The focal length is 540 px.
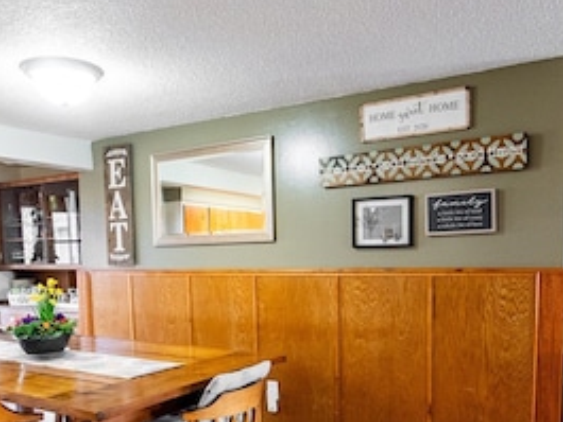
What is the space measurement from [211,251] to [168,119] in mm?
1009

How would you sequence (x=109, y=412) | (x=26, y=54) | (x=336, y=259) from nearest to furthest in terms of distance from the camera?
(x=109, y=412)
(x=26, y=54)
(x=336, y=259)

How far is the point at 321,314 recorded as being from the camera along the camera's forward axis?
3421 millimetres

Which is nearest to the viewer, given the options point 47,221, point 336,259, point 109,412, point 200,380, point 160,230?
point 109,412

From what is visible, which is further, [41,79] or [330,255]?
[330,255]

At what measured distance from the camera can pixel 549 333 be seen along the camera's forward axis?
2635 millimetres

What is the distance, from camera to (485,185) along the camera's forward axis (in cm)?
293

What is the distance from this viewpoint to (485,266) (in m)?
2.90

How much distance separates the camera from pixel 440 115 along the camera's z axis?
10.1 ft

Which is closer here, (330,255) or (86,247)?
(330,255)

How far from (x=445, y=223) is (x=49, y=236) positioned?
393 cm

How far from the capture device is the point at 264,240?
12.5ft

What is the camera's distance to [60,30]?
2569 mm

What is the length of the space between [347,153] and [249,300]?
48.5 inches

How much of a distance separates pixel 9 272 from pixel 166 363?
12.6 ft

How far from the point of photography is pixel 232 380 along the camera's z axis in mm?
2163

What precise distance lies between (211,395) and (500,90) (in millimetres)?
2173

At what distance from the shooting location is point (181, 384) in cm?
229

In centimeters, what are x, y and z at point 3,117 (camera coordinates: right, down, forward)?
(-196, -62, 418)

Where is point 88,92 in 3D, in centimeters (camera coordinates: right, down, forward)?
(-105, -62, 322)

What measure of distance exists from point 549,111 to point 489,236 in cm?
71

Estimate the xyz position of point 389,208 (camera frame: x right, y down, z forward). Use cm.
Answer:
(67, 1, 323)

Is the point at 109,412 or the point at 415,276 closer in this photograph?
the point at 109,412
